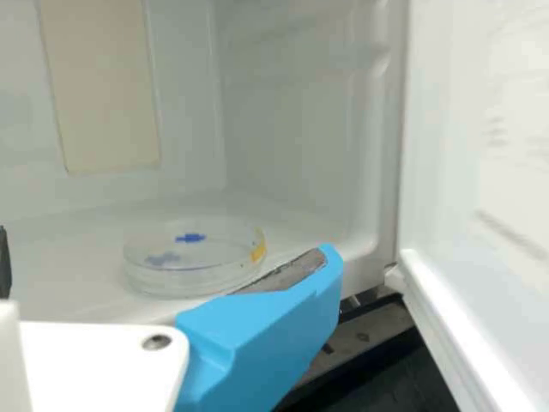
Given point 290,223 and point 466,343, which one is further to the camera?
point 290,223

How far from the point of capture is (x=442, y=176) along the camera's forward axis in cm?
20.1

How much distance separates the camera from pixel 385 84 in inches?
10.36

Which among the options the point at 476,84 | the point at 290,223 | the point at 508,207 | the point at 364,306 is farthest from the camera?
the point at 290,223

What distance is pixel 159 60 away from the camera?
448 mm

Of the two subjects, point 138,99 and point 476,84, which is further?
point 138,99

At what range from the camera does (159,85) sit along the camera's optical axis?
1.488ft

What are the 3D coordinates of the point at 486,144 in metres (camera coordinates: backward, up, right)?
(-0.154, 0.025, 0.085)

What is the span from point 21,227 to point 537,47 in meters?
0.431

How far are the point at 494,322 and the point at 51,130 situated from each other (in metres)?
0.438

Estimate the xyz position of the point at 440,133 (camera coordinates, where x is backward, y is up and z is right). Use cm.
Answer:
(-20.2, 3.9, 8.7)

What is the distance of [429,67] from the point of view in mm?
217

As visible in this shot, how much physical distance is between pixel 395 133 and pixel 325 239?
104 mm

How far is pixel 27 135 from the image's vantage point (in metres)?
0.398

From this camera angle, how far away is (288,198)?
1.293ft

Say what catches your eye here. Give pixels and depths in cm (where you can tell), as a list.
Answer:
- clear petri dish [193,273]
- incubator floor [77,278]: 26.0 cm

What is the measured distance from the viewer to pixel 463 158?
17.5cm

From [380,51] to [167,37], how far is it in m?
0.289
